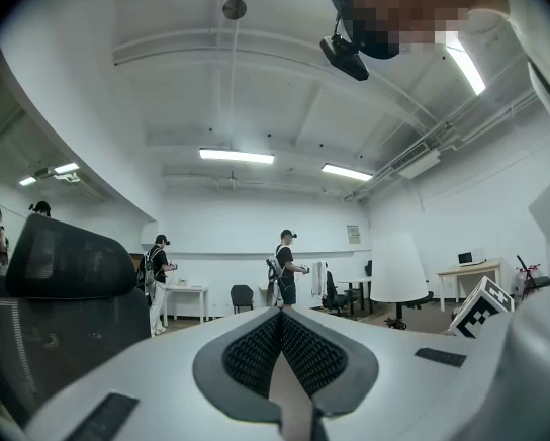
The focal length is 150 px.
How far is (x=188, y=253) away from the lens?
3.27m

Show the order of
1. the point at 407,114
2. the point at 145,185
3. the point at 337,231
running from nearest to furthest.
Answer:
the point at 407,114 → the point at 145,185 → the point at 337,231

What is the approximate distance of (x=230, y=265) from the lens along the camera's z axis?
134.65 inches

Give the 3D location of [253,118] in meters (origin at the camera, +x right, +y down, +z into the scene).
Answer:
(-0.397, -1.794, 2.440)

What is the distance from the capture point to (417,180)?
9.556 ft

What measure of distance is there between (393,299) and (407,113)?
10.819ft

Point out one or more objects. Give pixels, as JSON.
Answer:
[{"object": "office chair", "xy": [58, 296]}]

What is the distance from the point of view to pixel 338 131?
8.834 ft

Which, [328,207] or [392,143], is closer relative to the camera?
[392,143]

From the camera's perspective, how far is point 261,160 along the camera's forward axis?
2553 millimetres

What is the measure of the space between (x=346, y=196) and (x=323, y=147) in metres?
1.89

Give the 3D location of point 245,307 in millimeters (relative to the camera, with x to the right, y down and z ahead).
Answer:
(-713, 2013, 3185)

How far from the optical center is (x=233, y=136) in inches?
107.25

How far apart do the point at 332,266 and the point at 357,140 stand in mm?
3208

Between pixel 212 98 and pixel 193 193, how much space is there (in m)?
2.29

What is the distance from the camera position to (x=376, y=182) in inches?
138.49

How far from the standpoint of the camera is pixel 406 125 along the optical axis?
2265mm

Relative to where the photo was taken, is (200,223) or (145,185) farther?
(200,223)
